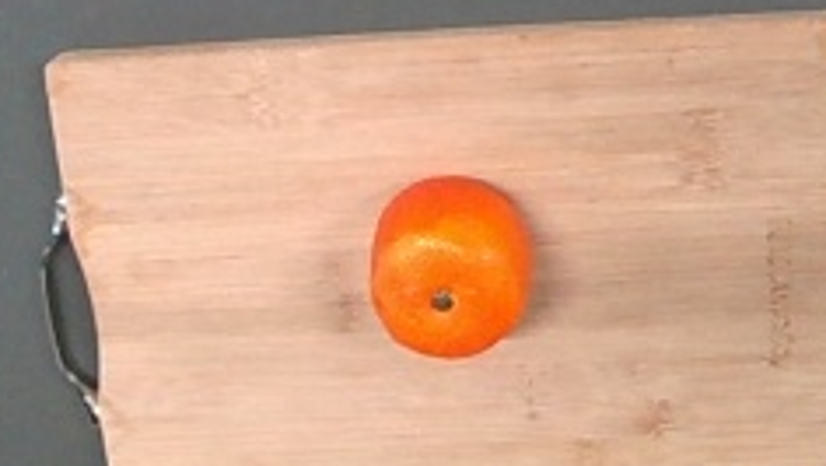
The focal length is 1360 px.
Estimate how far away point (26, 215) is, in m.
0.60
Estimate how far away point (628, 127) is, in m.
0.56
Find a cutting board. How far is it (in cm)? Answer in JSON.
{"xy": [656, 397], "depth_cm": 59.2}
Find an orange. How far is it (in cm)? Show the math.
Pixel: (456, 257)
Opposite edges: (451, 176), (451, 355)
Span in pixels = 355 - 176 = 179 px
Physical span ~ 7.1 cm
Depth = focal length * physical span / span in pixels = 1360 * 7.1 / 179 = 53.9 cm
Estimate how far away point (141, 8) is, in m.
0.57
